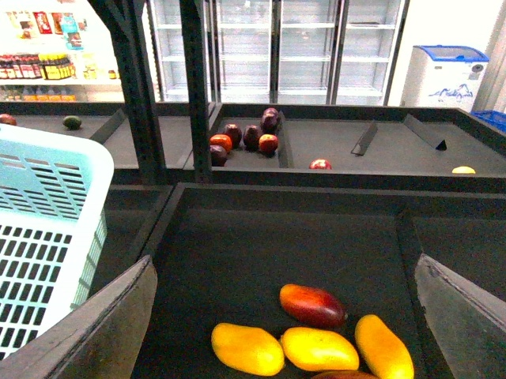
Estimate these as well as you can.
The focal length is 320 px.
State the distance between the gripper fingertips and the basket located at (55, 175).

About 354 millimetres from the basket located at (55, 175).

